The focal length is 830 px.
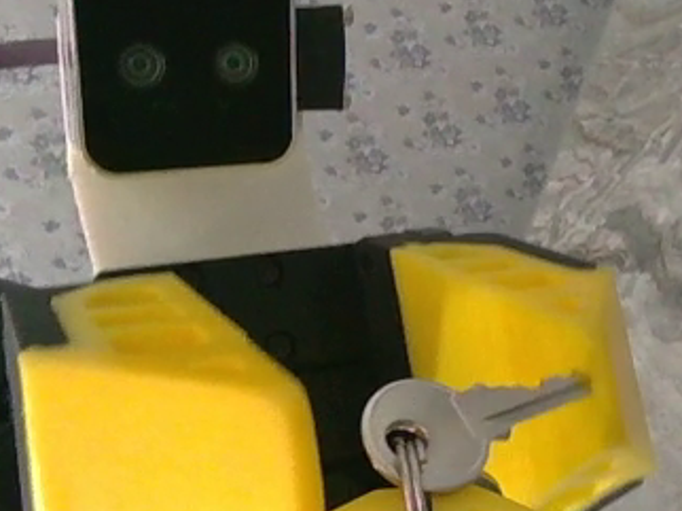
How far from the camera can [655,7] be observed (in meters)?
0.731

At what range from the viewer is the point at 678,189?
2.024 ft

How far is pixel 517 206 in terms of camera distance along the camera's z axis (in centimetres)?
85.0

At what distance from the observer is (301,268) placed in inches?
6.03

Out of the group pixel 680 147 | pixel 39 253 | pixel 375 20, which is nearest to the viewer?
pixel 680 147

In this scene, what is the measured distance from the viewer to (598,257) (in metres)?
0.680

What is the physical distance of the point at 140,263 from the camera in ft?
0.468

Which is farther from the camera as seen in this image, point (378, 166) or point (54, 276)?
point (378, 166)

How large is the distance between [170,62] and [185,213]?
0.027 metres

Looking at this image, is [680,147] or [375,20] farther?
[375,20]

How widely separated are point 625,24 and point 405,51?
216 millimetres

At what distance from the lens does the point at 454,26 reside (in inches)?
32.17

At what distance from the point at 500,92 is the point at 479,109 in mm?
30

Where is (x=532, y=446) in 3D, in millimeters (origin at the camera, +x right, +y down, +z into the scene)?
(29, 29, 123)

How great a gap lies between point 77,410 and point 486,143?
30.46 inches

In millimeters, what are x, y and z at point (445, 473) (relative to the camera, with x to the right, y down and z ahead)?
(11, 23, 89)

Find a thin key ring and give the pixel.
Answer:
(414, 473)

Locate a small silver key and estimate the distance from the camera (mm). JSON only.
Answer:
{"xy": [467, 418], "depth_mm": 94}

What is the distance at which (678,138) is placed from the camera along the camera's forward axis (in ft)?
2.090
